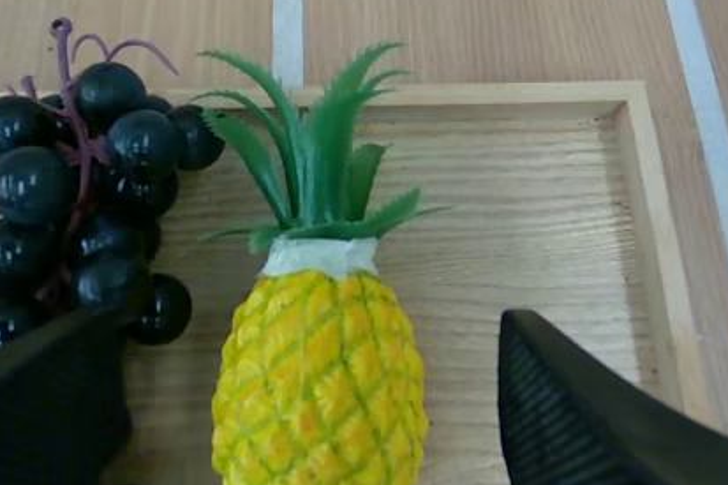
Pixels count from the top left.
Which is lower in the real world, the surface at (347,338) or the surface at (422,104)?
The surface at (422,104).
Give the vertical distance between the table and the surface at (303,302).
64 mm.
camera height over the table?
241 mm.
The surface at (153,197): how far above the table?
41 mm.
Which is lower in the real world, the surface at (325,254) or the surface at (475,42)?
The surface at (475,42).
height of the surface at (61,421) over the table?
136 mm.
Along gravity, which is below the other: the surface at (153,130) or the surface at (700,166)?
The surface at (700,166).
